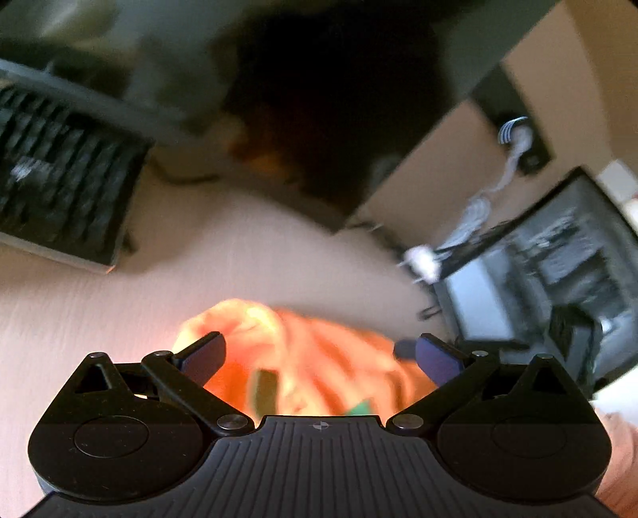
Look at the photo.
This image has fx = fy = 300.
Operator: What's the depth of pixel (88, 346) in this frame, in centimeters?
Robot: Around 15.8 centimeters.
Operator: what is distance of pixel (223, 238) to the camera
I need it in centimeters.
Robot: 29.8 centimeters, roughly.
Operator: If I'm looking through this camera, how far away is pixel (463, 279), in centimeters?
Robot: That's 54.7 centimeters.
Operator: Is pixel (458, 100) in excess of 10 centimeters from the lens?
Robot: Yes.
